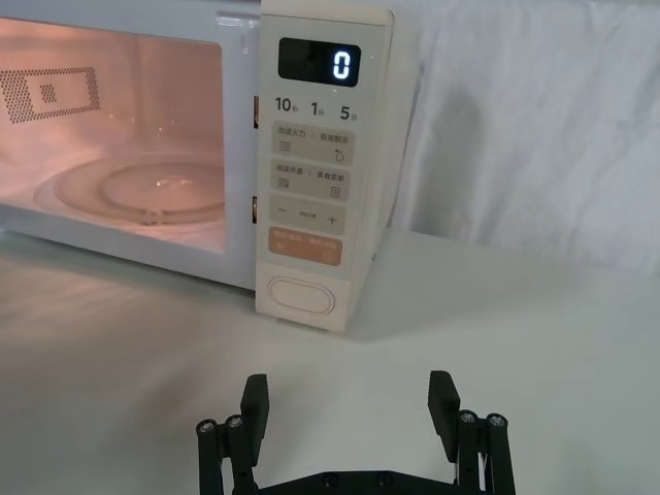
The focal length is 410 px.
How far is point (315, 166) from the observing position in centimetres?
28.4

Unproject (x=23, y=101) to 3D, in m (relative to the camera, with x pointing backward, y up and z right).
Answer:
(-0.468, 0.173, -0.356)

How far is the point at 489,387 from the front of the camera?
327mm

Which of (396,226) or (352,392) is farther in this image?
(396,226)

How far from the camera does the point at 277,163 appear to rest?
0.290 meters

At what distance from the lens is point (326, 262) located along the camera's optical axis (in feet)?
1.039

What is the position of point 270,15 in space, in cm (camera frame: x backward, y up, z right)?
(-24.7, 14.4, -3.6)

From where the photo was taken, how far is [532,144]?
55.8 centimetres

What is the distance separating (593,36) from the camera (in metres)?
0.492

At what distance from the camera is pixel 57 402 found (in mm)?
273

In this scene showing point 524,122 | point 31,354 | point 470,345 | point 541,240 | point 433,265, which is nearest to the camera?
point 31,354

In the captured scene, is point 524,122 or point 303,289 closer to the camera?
point 303,289

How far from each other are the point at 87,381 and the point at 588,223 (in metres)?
0.635

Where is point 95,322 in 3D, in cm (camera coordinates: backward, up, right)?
(-34.5, -6.2, -20.0)

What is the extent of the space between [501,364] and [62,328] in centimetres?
37.4

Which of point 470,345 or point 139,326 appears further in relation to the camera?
point 470,345

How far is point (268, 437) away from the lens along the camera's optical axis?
267mm

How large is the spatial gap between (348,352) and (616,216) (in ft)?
1.535

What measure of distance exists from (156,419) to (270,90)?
0.763ft

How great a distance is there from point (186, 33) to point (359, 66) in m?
0.118

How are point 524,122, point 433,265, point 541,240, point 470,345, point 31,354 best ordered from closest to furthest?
1. point 31,354
2. point 470,345
3. point 433,265
4. point 524,122
5. point 541,240

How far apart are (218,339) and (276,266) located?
82mm

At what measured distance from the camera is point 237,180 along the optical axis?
0.307 m
